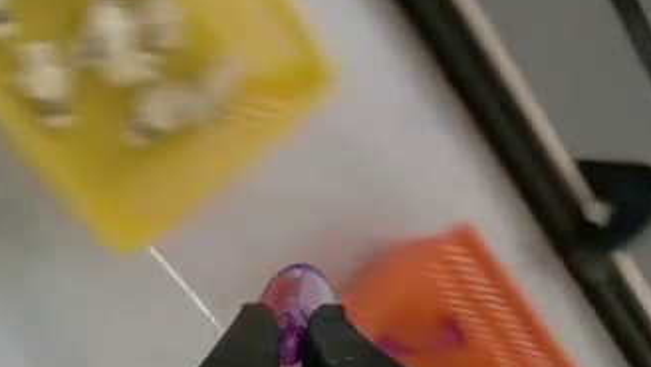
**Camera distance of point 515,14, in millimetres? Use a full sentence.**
The estimated depth of point 515,14 from the camera is 1415 mm.

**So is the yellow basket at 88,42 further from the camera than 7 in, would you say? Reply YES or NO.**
YES

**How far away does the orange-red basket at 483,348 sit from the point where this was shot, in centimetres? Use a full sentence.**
In this image, the depth of the orange-red basket at 483,348 is roughly 37 cm.

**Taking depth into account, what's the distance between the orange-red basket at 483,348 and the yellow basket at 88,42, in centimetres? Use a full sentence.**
A straight line from the orange-red basket at 483,348 to the yellow basket at 88,42 would be 27 cm long.

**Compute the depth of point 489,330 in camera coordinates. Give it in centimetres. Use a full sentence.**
Relative to the camera, point 489,330 sits at a depth of 36 cm.

